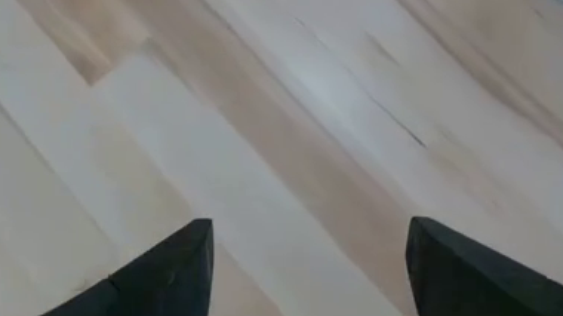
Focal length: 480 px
The spot at pixel x=166, y=177 sits 26.4 cm from the camera.
The distance from the camera to the spot at pixel x=448, y=112 is 26.4 cm.
Along the camera's viewing axis, the spot at pixel x=334, y=168 is 26.1 cm out.
From the look of it, the spot at pixel x=344, y=57 is 27.1 cm from the camera.
The camera depth at the spot at pixel x=331, y=212 is 25.7 cm.
